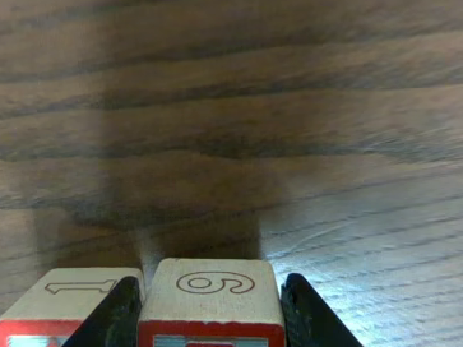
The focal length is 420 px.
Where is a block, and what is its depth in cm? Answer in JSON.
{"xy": [209, 322], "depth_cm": 7.8}
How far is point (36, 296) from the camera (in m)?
0.104
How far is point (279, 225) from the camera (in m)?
0.118
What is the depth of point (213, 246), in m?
0.120
